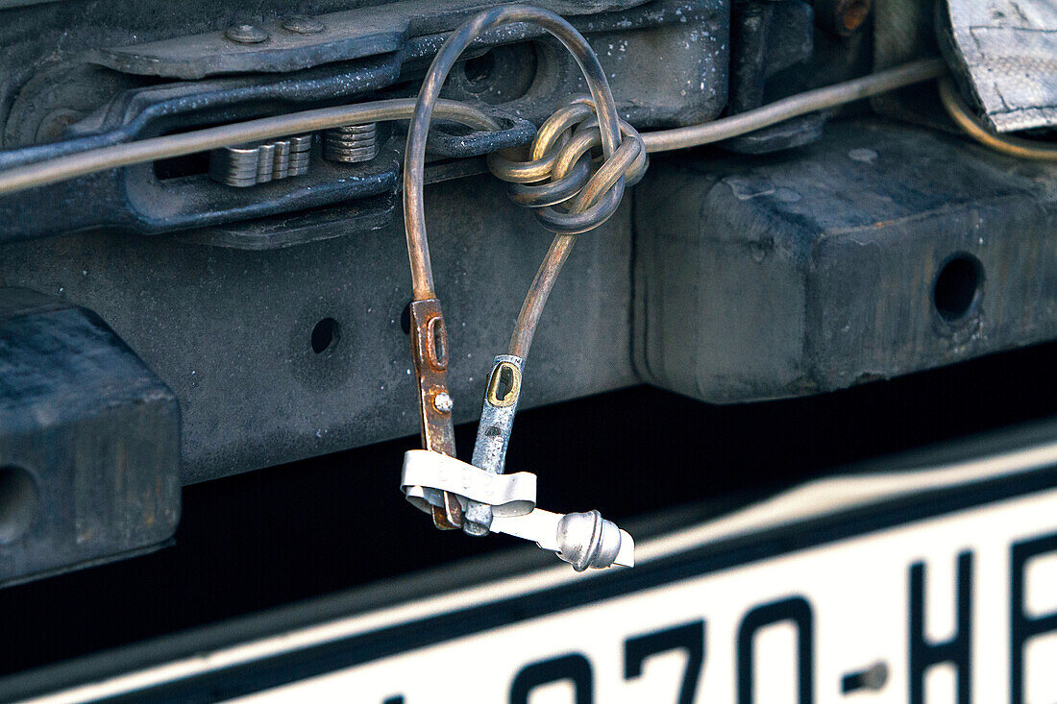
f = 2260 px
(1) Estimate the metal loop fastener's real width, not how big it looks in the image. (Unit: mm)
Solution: Approximately 57 mm.
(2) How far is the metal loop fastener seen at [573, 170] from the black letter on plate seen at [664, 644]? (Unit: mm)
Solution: Approximately 209 mm.
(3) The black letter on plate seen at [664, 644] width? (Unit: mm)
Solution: Approximately 34 mm.
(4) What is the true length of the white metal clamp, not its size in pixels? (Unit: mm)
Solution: Approximately 91 mm.
